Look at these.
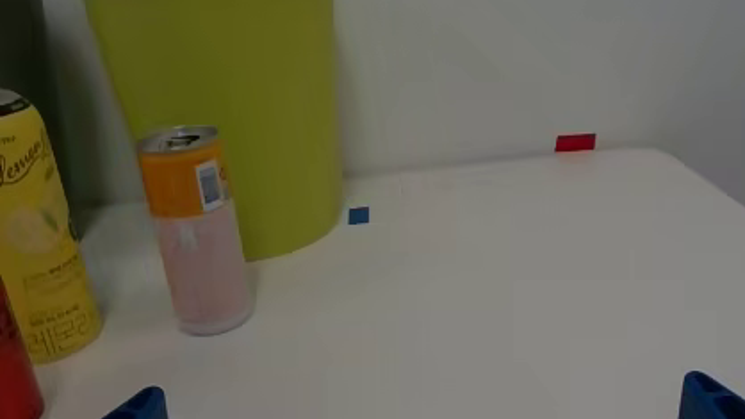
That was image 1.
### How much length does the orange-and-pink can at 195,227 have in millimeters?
approx. 141 mm

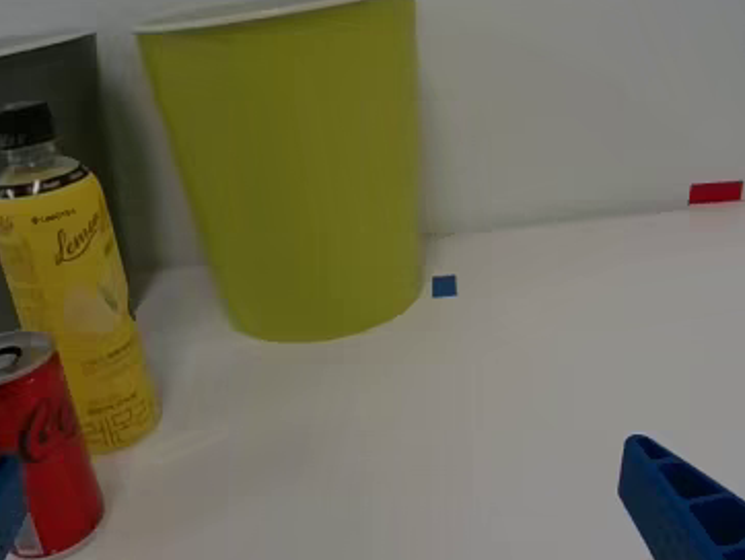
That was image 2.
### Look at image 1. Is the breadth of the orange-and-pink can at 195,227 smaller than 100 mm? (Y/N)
Y

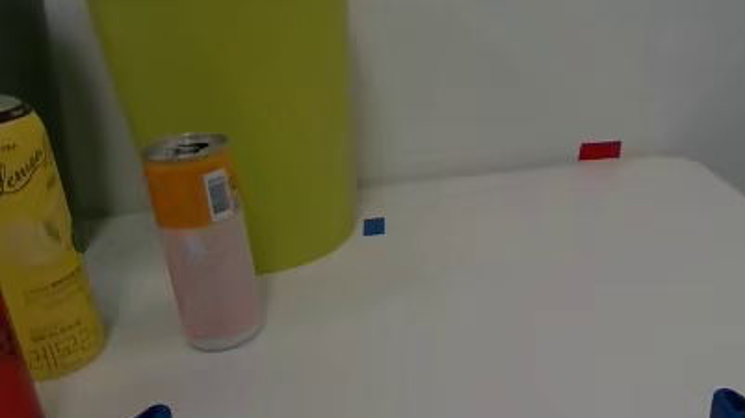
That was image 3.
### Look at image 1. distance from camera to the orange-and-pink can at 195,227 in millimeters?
approx. 440 mm

